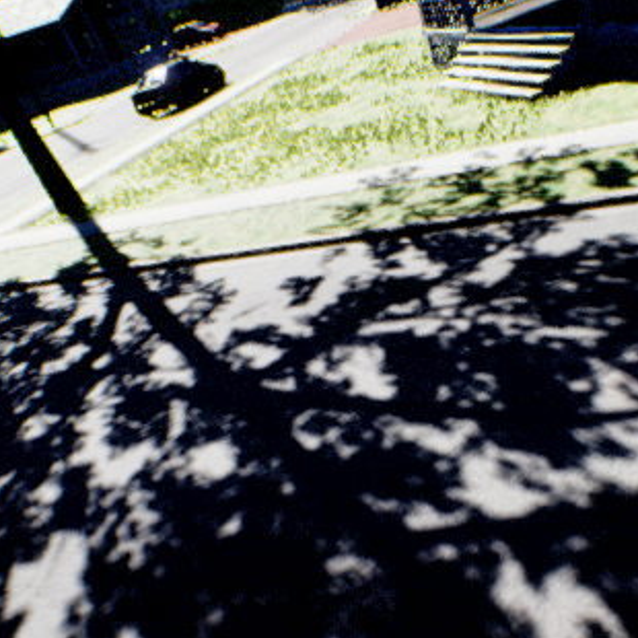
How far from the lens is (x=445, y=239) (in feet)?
32.6

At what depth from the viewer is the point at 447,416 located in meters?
6.20

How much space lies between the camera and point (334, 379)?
7.57 metres

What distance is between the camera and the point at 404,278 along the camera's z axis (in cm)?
925

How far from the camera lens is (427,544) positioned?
4920 millimetres

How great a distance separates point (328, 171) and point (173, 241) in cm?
369

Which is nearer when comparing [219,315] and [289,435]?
[289,435]

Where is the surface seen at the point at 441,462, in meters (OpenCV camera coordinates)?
(1.10, 1.28, 5.67)

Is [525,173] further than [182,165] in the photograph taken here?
No

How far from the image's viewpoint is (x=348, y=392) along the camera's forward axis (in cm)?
723

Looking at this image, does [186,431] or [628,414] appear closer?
[628,414]

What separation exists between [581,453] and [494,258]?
4195mm

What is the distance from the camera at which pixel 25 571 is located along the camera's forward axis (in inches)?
258

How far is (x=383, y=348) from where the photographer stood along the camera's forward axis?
7776 millimetres

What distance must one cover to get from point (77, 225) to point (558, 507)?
1566 centimetres

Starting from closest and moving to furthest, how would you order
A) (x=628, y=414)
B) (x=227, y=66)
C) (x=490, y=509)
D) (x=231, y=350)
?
(x=490, y=509) → (x=628, y=414) → (x=231, y=350) → (x=227, y=66)

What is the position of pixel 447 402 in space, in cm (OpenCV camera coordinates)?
(129, 84, 641)

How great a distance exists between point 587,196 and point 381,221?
3.39m

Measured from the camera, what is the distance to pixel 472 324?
755cm

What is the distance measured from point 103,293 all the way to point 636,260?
9.43 m

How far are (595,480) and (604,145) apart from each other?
305 inches

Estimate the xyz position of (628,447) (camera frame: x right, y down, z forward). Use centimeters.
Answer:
(254, 105, 497)

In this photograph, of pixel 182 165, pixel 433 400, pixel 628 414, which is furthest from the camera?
pixel 182 165
